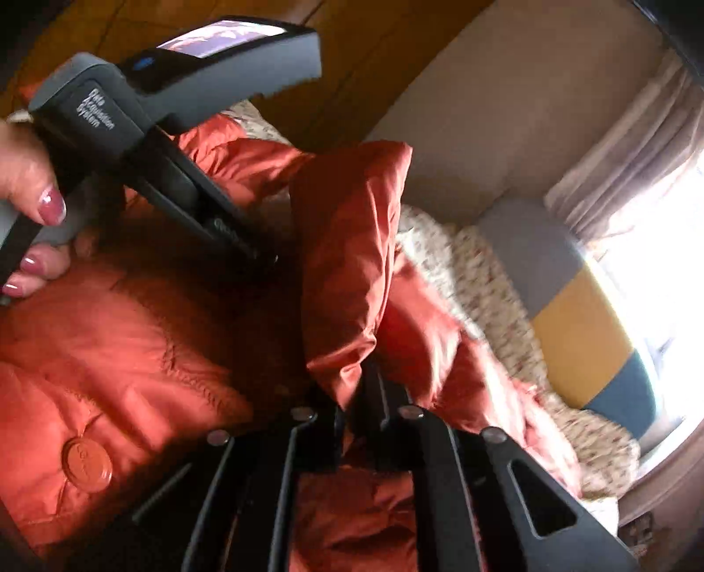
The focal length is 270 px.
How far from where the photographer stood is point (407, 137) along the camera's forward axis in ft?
4.50

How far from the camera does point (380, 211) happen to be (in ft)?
0.33

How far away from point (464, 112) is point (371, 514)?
1.59 m

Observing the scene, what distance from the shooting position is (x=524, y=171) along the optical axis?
96.8 cm

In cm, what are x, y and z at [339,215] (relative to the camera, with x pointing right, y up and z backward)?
(-0.4, 3.0, -10.2)

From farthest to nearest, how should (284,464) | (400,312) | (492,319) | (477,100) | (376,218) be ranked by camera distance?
(477,100), (492,319), (400,312), (376,218), (284,464)

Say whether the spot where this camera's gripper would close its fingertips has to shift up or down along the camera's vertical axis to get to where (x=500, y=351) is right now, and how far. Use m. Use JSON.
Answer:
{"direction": "down", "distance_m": 0.152}

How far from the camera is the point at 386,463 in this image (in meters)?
0.07

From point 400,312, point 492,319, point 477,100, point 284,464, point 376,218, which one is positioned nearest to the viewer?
point 284,464

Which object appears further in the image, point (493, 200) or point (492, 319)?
point (493, 200)

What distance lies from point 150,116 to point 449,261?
76.7 centimetres

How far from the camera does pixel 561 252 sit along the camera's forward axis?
733 mm

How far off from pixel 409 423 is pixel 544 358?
0.91 metres

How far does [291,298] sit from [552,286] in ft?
3.06

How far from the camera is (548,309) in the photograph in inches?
28.65

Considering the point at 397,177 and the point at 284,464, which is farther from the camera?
the point at 397,177

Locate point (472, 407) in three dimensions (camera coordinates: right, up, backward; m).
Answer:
(0.059, -0.055, -0.112)

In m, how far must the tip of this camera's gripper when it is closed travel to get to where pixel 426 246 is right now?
0.56

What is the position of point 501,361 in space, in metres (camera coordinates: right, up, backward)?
(0.490, -0.218, -0.752)

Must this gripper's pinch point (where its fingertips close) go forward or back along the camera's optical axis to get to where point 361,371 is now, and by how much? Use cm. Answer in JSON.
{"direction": "back", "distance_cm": 2.8}

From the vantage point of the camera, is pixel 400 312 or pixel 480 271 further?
pixel 480 271

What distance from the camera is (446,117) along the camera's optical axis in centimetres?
118.8

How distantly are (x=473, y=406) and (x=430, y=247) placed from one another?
22.97 inches

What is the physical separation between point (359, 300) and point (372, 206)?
0.118 ft

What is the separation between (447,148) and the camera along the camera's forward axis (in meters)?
1.22

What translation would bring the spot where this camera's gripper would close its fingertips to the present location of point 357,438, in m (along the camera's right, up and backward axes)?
(0.002, -0.019, 0.036)

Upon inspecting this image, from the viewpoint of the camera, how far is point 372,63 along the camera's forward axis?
1.00 m
